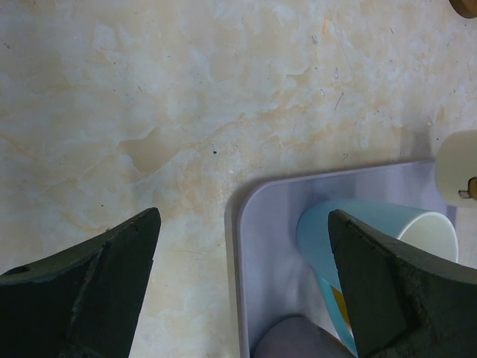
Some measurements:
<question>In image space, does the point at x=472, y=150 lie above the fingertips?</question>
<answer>yes</answer>
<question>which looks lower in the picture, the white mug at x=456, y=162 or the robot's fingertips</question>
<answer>the robot's fingertips</answer>
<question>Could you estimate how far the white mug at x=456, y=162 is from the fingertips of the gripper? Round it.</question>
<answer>24 centimetres</answer>
